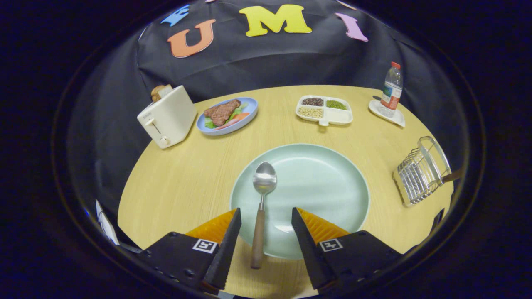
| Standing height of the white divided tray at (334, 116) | 19 mm |
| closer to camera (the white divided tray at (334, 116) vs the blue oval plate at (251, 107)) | the white divided tray |
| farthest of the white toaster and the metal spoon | the white toaster |
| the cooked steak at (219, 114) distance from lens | 366 mm |
